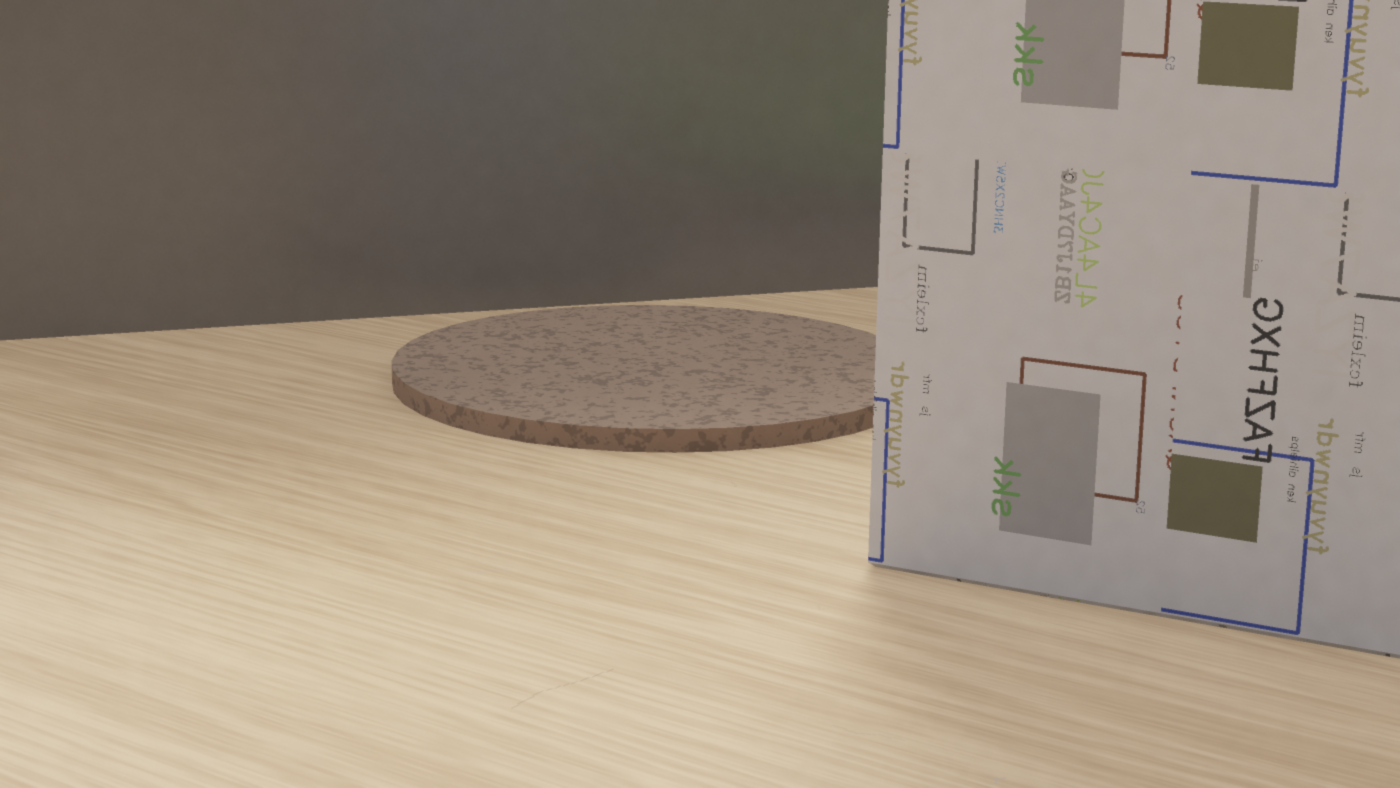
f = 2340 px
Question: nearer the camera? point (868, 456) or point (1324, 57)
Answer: point (1324, 57)

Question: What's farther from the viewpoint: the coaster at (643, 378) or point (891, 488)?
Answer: coaster at (643, 378)

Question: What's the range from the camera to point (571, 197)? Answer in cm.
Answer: 48.7

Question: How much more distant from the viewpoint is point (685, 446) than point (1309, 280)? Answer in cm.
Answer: 9.3

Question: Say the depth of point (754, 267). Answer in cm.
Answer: 50.5

